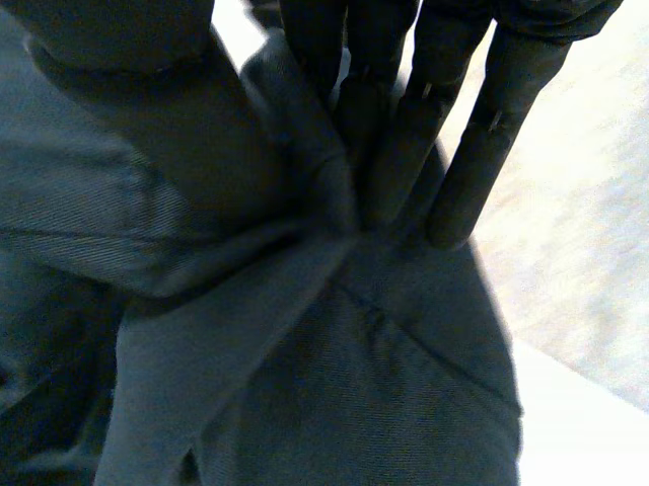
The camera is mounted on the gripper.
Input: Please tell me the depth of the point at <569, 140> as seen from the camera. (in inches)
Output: around 23.0 inches
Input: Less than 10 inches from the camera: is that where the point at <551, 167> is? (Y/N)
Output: N
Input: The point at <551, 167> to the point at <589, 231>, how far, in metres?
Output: around 0.110 metres
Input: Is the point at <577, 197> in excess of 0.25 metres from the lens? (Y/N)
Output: Y
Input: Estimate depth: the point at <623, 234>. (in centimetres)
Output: around 53.9 centimetres
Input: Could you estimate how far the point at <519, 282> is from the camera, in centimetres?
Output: around 64.4 centimetres
